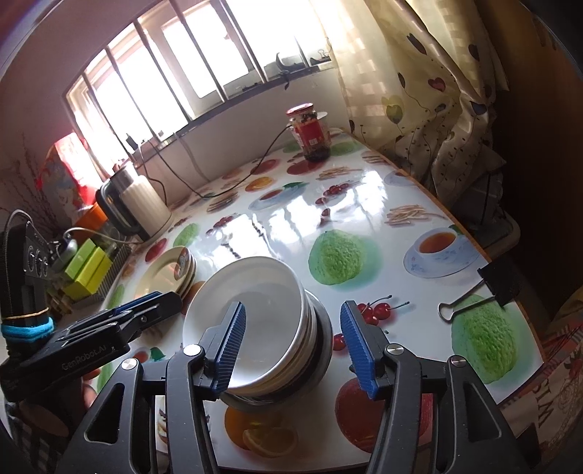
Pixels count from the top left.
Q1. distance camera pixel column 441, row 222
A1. 0.238 m

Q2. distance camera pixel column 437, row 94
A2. 0.386 m

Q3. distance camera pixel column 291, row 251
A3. 0.313 m

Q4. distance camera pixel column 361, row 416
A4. 0.137 m

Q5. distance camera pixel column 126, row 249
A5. 0.622 m

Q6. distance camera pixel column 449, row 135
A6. 0.390 m

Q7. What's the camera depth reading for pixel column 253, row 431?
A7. 0.156 m

